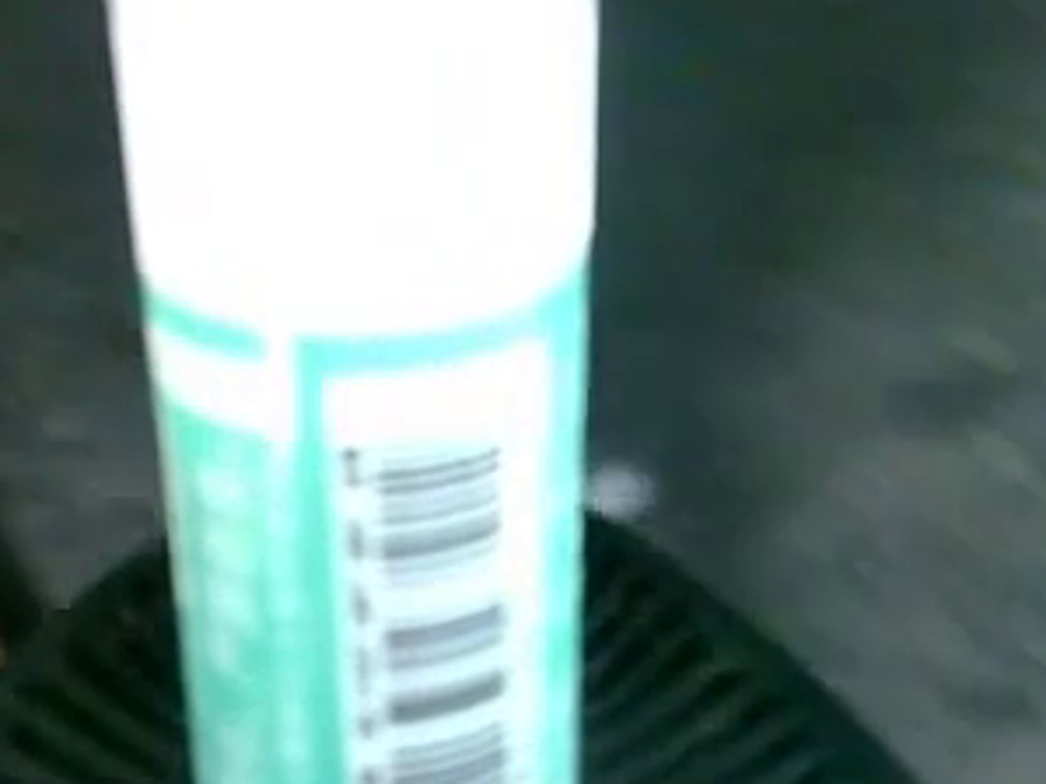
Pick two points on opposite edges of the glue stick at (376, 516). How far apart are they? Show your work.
True span ≈ 2.2 cm
Opposite edges: (169, 516), (578, 516)
Span in the image = 578 - 169 = 409 px
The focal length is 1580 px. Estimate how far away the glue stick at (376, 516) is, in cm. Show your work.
Distance from the camera = focal length × true span / span in the image = 1580 × 2.2 / 409 = 8.5 cm
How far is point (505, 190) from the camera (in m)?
0.077
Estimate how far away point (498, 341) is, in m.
0.079
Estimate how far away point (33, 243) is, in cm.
14.3
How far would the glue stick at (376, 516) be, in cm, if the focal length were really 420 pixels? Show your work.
Distance from the camera = focal length × true span / span in the image = 420 × 2.2 / 409 = 2.3 cm
